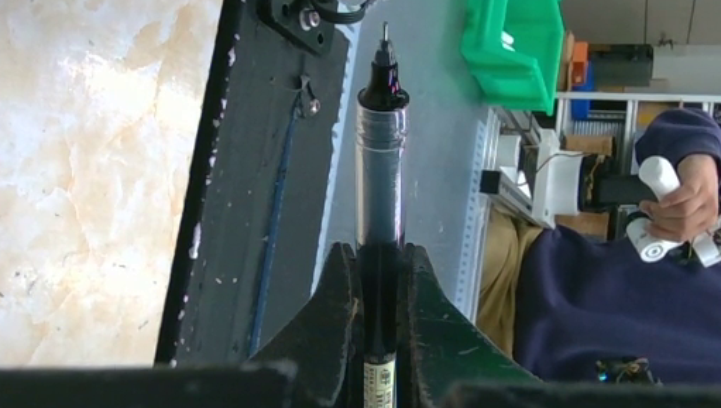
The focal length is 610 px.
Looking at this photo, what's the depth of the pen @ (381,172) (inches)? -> 4.2
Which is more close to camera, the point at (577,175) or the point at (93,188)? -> point at (93,188)
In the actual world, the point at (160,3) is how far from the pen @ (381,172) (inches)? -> 7.9
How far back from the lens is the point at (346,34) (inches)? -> 16.2
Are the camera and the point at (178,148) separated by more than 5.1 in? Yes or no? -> yes
